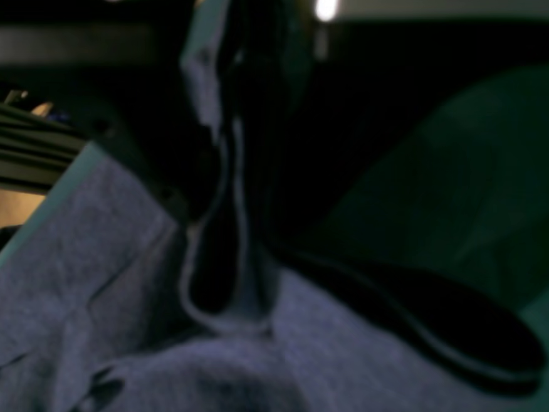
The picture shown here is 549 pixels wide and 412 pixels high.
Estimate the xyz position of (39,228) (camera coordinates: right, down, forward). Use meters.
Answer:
(-0.158, 0.015, 0.209)

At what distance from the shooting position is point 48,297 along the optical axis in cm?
19.8

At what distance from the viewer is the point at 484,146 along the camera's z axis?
0.12m

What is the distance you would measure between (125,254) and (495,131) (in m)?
0.18

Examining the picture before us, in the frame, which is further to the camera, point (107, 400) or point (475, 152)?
point (107, 400)

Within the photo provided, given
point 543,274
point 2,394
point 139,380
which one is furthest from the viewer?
point 2,394

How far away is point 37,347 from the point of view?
0.665ft

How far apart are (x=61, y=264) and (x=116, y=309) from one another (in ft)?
0.21

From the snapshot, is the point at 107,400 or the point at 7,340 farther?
the point at 7,340

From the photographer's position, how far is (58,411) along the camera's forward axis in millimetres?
171

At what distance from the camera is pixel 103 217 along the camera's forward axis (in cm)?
18.4

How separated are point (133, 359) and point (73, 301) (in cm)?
7.3

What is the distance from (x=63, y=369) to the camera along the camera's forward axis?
17.3cm

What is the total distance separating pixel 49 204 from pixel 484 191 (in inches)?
10.36

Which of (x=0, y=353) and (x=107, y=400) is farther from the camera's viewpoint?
(x=0, y=353)

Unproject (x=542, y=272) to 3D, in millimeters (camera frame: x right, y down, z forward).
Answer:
(80, 20, 108)

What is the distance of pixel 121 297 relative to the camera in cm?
16.0

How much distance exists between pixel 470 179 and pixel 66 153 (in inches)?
13.83

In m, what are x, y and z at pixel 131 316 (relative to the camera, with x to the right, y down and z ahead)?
(-0.070, 0.055, 0.154)

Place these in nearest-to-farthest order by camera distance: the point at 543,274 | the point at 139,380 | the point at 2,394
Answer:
the point at 543,274
the point at 139,380
the point at 2,394

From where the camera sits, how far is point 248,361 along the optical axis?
5.00 inches

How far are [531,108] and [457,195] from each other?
0.111ft

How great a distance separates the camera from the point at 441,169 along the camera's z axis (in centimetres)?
12.3
